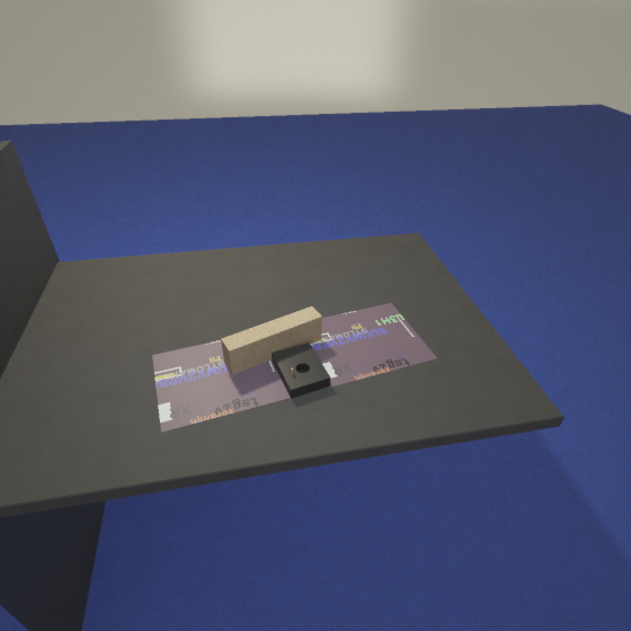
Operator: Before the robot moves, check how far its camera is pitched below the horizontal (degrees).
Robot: ~38°
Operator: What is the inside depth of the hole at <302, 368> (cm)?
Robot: ~2 centimetres
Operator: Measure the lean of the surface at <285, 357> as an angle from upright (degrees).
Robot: ~90°
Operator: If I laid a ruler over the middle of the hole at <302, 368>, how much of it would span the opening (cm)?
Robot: ~3 centimetres
